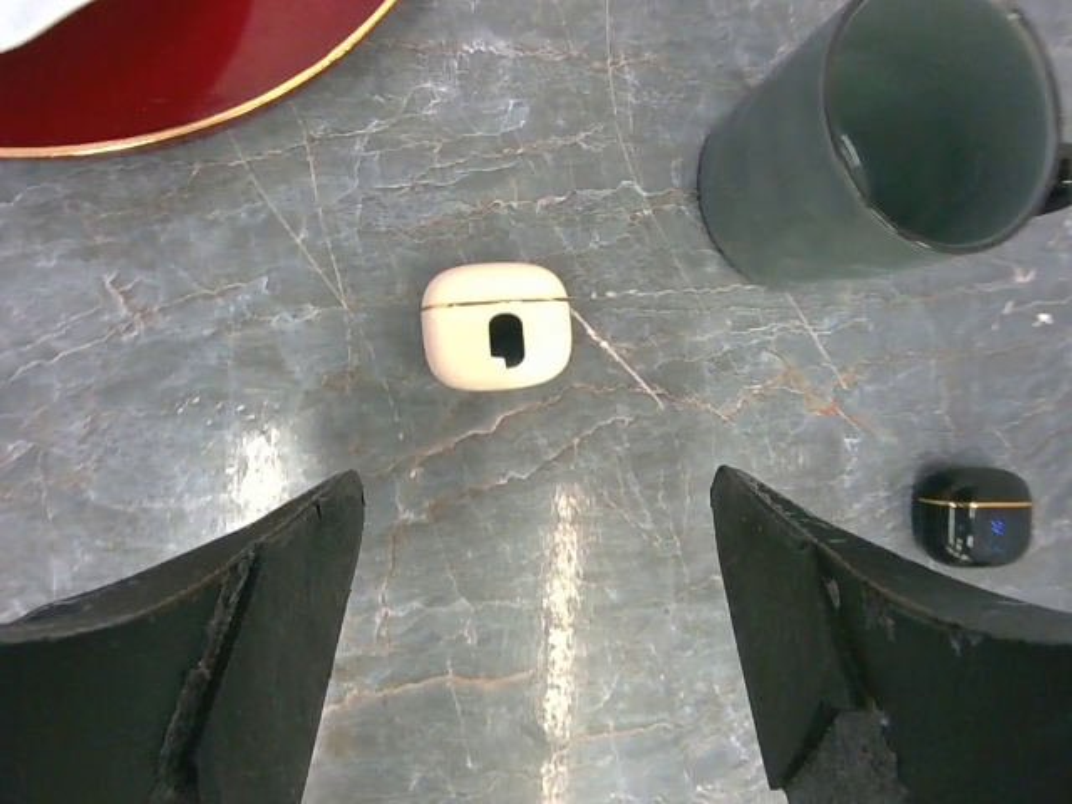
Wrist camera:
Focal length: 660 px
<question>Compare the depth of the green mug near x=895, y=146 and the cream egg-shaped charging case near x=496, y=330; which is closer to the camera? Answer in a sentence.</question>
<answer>Of the green mug near x=895, y=146 and the cream egg-shaped charging case near x=496, y=330, the one in front from the camera's view is the cream egg-shaped charging case.</answer>
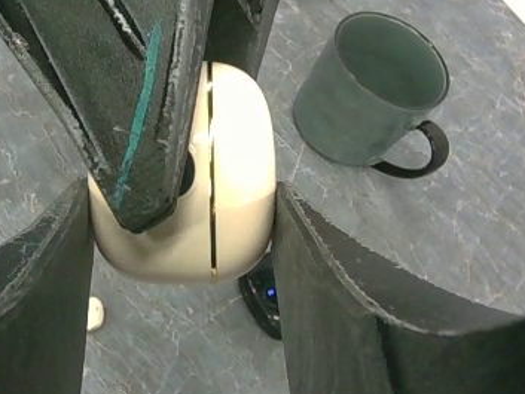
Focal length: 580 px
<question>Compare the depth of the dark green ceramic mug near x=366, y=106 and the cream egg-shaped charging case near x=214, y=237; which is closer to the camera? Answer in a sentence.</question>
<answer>Of the dark green ceramic mug near x=366, y=106 and the cream egg-shaped charging case near x=214, y=237, the one in front from the camera's view is the cream egg-shaped charging case.</answer>
